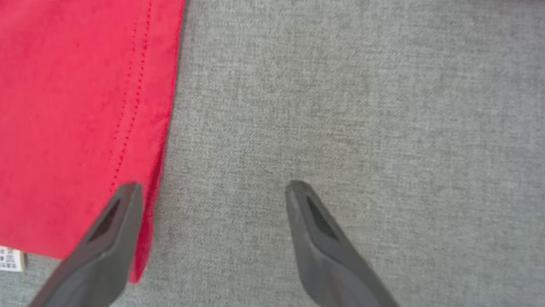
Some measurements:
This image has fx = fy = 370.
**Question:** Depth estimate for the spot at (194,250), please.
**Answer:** 0.12 meters

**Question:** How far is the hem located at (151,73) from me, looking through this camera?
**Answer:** 0.12 meters

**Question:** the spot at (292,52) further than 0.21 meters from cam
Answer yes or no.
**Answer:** No

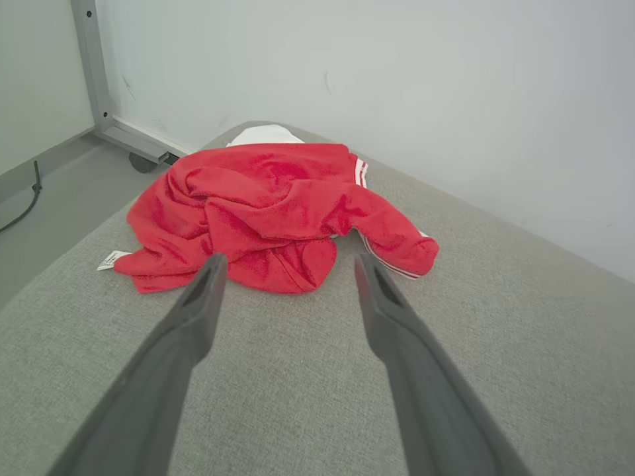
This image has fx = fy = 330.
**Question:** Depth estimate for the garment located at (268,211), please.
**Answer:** 0.25 meters

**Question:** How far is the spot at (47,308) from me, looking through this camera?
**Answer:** 0.22 meters

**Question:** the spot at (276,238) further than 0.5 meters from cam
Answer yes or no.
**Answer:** No

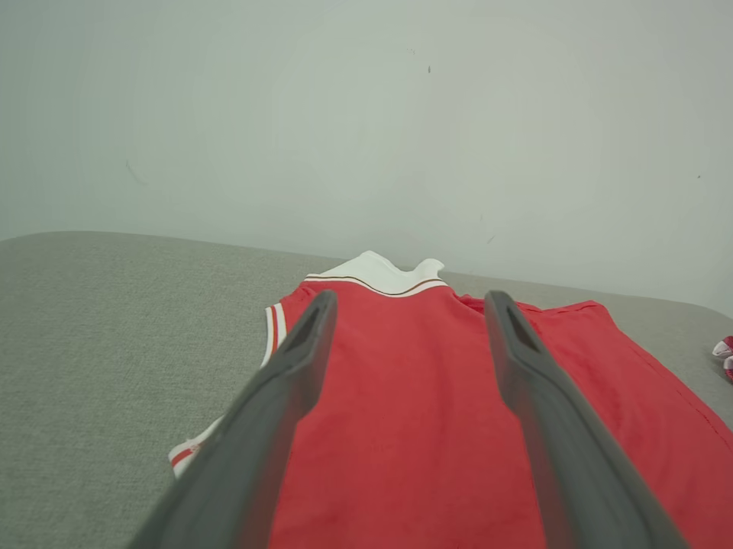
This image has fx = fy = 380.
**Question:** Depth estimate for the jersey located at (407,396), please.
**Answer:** 0.26 meters

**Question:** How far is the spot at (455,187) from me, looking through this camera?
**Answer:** 0.59 meters

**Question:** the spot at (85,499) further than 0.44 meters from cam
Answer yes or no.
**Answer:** No

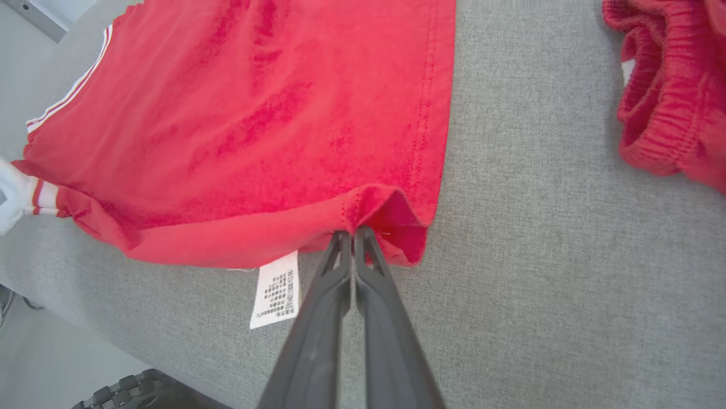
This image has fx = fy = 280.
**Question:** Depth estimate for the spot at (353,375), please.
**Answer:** 0.14 meters

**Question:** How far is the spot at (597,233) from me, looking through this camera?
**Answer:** 0.12 meters

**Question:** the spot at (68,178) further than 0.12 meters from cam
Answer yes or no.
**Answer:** Yes

